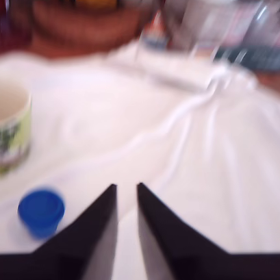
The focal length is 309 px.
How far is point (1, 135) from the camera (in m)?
0.275
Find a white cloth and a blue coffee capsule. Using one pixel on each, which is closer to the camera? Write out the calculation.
White cloth: at (200, 162), depth: about 36.0 cm
Blue coffee capsule: at (40, 212), depth: about 25.2 cm
Comparison: 25.2 < 36.0
Answer: blue coffee capsule
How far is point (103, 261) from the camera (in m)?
0.098
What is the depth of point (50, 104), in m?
0.397
